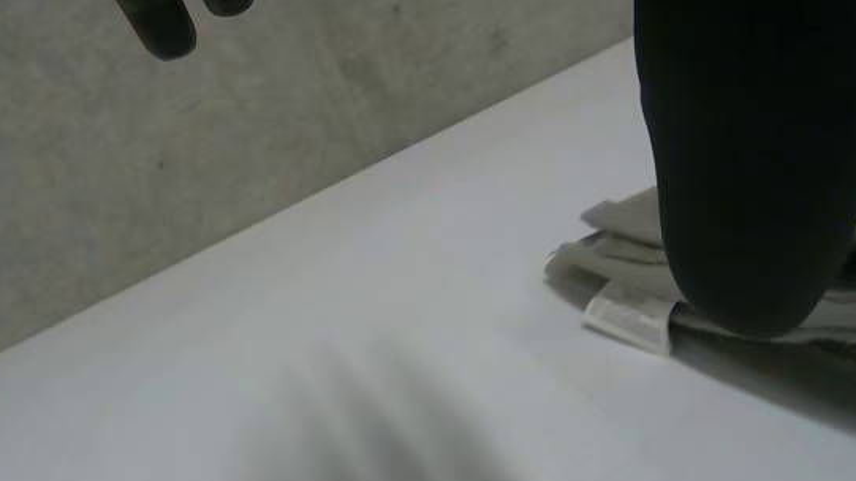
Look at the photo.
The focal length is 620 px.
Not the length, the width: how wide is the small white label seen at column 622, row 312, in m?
0.022 m
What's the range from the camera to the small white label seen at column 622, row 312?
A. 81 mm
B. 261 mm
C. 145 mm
B
